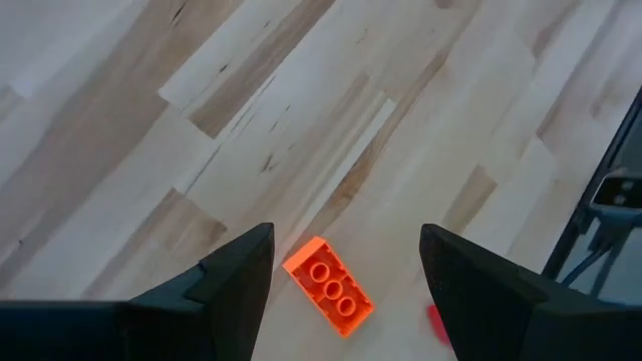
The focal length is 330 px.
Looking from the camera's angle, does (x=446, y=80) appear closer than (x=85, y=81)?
No

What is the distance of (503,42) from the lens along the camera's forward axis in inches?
11.77

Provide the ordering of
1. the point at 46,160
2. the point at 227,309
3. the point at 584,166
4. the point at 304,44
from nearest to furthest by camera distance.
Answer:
the point at 227,309
the point at 46,160
the point at 304,44
the point at 584,166

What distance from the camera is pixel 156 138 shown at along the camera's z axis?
0.201 m

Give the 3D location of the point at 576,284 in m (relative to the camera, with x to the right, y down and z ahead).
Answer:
(0.257, 0.102, 0.326)

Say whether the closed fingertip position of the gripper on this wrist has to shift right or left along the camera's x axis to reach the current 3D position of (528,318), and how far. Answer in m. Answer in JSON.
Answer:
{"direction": "right", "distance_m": 0.028}

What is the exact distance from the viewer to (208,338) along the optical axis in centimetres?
5.6

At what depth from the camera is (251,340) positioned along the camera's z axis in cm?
8.2

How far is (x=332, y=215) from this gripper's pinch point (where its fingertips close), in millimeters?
134

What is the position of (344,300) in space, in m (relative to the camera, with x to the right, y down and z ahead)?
(0.015, 0.081, 0.227)

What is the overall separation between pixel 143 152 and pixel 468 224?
26.2 cm

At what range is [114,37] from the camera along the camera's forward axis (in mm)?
192

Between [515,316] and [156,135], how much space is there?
20.5 cm

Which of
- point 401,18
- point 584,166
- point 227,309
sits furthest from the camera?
point 584,166

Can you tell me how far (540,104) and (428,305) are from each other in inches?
8.81

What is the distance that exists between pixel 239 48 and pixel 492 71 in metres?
0.225

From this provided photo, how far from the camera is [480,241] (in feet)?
0.963

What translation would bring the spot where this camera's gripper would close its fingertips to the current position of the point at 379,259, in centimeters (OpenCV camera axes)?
(3.5, 4.1, 14.8)

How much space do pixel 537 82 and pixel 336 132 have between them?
221 mm

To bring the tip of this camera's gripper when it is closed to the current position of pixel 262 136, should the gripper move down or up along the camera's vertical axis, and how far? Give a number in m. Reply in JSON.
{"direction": "up", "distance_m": 0.051}

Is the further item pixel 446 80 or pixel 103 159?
pixel 446 80

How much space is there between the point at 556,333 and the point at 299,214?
0.188 meters

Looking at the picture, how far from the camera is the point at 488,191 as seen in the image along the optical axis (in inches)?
11.63

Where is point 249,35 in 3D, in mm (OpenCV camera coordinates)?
(-50, -101, 220)

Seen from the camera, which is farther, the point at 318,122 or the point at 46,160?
the point at 318,122

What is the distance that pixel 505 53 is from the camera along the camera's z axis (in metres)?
0.300

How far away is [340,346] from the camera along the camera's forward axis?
0.810 ft
